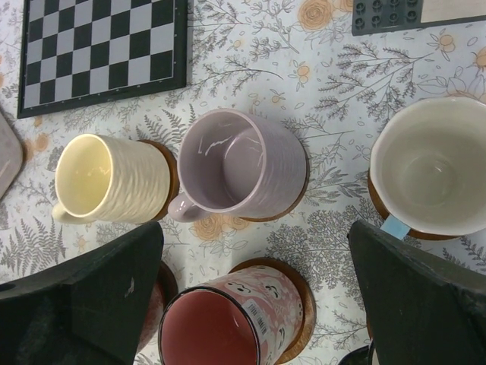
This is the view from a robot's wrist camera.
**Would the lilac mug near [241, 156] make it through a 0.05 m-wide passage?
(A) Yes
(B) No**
B

